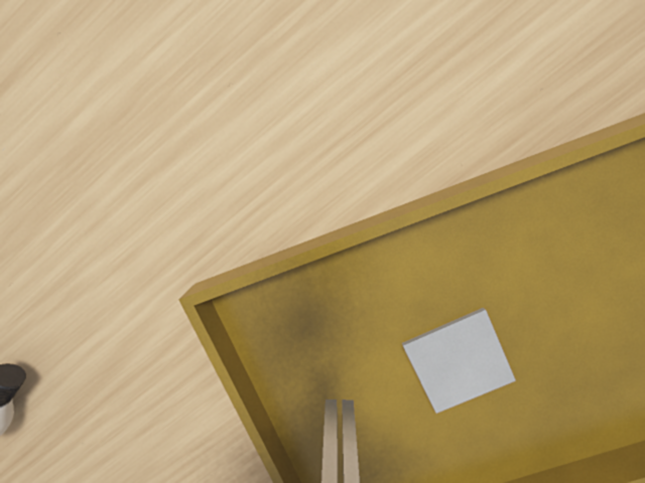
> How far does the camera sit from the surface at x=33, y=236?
approximately 190 mm
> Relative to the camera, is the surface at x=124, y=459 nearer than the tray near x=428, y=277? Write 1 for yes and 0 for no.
0
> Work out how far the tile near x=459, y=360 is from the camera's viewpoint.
approximately 199 mm
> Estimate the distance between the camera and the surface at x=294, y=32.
approximately 166 mm
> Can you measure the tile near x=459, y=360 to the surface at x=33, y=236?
approximately 242 mm
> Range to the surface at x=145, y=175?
approximately 182 mm
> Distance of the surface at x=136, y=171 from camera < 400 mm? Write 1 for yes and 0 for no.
1
